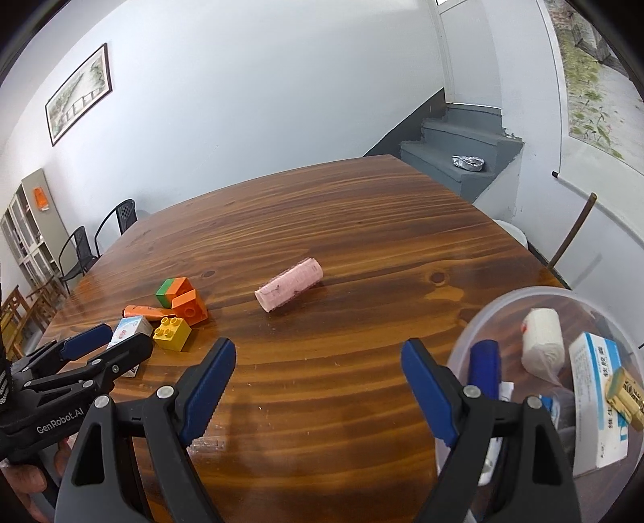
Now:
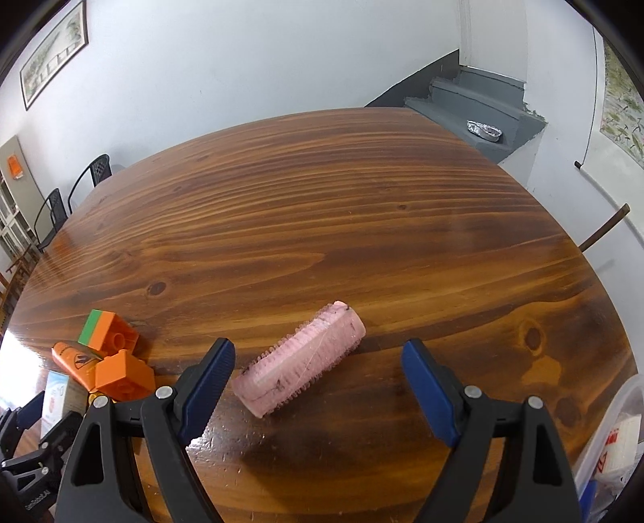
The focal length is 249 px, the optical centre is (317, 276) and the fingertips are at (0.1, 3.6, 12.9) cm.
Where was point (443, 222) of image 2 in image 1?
[386, 227]
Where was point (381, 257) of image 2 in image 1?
[340, 247]
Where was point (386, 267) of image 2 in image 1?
[342, 251]
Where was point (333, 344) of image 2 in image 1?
[305, 274]
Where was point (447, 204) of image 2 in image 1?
[392, 217]
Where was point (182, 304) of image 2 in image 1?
[225, 278]
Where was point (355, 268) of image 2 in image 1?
[324, 253]
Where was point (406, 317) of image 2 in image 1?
[350, 270]
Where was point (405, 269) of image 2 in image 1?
[354, 251]
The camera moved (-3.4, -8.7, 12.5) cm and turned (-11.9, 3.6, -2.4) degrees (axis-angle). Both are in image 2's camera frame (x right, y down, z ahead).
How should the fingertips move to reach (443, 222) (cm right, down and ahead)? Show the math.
In image 1: (386, 227)
Lens distortion: too large to triangulate
Depth ≈ 19.9 cm
Right of the camera ≈ 11.4 cm
Down from the camera ≈ -4.8 cm
Offset = (right, down, depth) − fingertips = (11.4, -4.8, 19.9) − (0.1, 3.6, 12.9) = (11.3, -8.4, 7.0) cm
Would closing now pinch that exact spot? no
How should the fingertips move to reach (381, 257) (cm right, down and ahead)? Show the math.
In image 1: (340, 247)
Lens distortion: small
Without the rotation = (340, 247) rotated by (11.9, -3.6, 2.4) degrees = (327, 193)
Parallax in y = 193 − 257 = -64 px
Pixels from centre = 193 − 276 = -83 px
Depth = (focal length × move down − pixels from centre × move ahead) / parallax = (249 × (-8.7) − (-83) × 12.5) / (-64) = (-2166.3 − (-1037.5)) / (-64) = -1128.8 / (-64) = 17.6 cm
Right of the camera ≈ 4.7 cm
Down from the camera ≈ -1.4 cm
Offset = (right, down, depth) − fingertips = (4.7, -1.4, 17.6) − (0.1, 3.6, 12.9) = (4.6, -5.0, 4.7) cm
Would closing now pinch that exact spot? no
